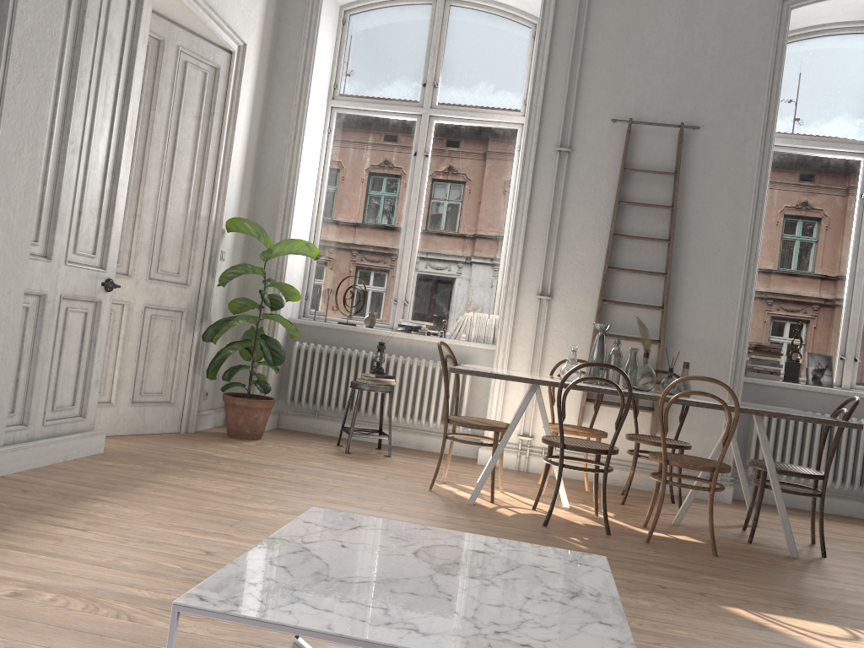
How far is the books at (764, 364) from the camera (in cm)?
591.3
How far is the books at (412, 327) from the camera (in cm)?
631.0
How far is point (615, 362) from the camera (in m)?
4.63
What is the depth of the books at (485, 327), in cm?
623.9
